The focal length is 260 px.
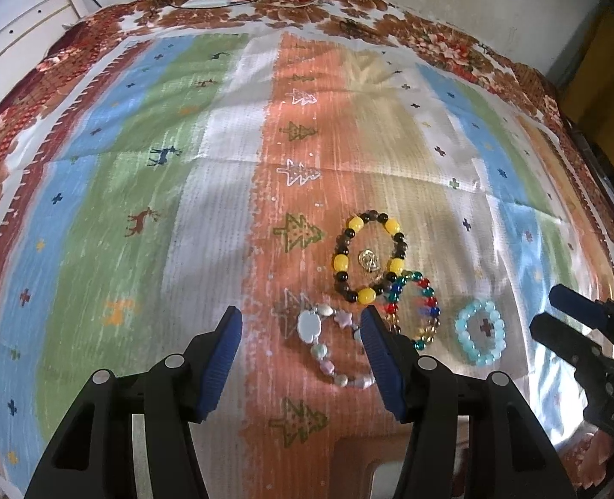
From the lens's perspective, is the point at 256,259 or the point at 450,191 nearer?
the point at 256,259

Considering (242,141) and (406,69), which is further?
(406,69)

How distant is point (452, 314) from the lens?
0.213 m

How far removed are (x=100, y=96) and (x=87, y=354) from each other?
15.47 inches

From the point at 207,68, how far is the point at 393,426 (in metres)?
0.507

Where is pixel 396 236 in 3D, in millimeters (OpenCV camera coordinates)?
(83, -12, 234)

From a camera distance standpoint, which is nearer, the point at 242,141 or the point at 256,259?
the point at 256,259

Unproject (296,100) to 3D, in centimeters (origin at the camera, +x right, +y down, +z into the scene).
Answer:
(-1.3, -19.6, 30.8)

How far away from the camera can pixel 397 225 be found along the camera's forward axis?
236 millimetres

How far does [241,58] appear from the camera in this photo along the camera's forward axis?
346mm

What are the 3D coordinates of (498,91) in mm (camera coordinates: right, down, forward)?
(621, -506, 561)

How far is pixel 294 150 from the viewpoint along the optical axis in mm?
267

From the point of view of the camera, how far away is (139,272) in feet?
0.590

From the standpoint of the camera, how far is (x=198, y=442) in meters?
0.131

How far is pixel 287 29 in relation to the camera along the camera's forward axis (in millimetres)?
436

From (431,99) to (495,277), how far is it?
337 mm

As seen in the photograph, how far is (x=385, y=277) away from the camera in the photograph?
21.7 centimetres

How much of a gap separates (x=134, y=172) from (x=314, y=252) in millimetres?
200

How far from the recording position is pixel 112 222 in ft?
0.634

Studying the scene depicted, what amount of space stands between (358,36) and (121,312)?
0.703m

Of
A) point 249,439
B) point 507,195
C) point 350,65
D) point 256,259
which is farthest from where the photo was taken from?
point 350,65

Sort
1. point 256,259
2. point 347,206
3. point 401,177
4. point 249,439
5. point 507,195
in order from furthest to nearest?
point 507,195
point 401,177
point 347,206
point 256,259
point 249,439

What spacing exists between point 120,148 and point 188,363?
11.01 inches
